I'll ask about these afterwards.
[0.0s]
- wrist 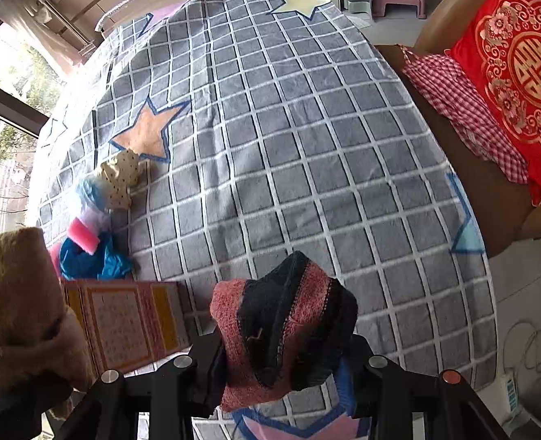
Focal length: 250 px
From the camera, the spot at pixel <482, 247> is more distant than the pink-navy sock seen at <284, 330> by 4 inches.
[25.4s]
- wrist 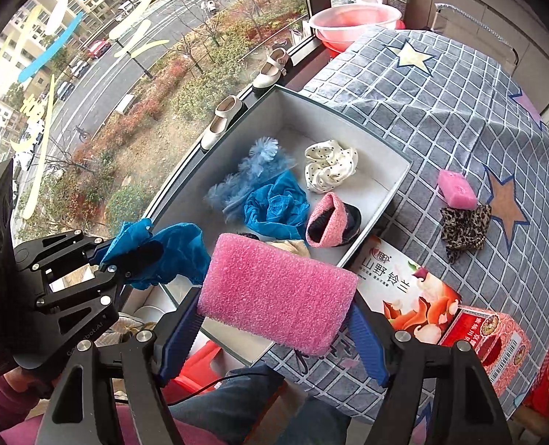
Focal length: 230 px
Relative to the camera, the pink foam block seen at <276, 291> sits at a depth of 4 inches.
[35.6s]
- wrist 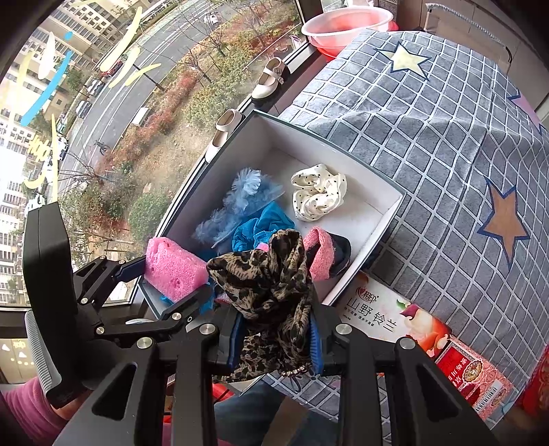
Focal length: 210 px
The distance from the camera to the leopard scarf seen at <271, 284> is 4 inches.
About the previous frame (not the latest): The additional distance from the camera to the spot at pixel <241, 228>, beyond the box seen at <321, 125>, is 2 inches.
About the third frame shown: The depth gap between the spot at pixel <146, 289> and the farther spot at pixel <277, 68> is 17 inches.
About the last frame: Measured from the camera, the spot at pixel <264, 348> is 4 inches away.
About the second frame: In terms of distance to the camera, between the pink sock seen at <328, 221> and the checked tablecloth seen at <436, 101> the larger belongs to the checked tablecloth.
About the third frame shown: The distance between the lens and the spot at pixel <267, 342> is 4 inches.
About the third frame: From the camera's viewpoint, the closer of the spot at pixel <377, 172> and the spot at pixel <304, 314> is the spot at pixel <304, 314>.
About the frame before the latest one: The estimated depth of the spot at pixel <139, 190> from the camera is 62 inches.
